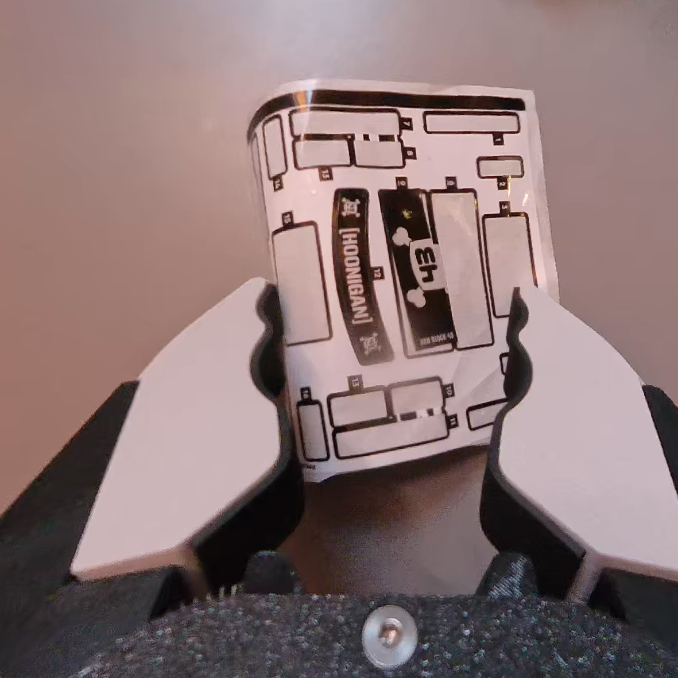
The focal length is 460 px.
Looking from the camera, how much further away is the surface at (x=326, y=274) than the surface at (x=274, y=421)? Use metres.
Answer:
0.045 m.
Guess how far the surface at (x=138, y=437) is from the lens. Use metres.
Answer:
0.082 m.
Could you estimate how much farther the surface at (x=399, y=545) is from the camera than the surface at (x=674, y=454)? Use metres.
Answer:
0.073 m.
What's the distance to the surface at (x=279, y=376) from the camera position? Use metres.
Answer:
0.110 m.
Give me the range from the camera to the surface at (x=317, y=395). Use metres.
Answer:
0.128 m.
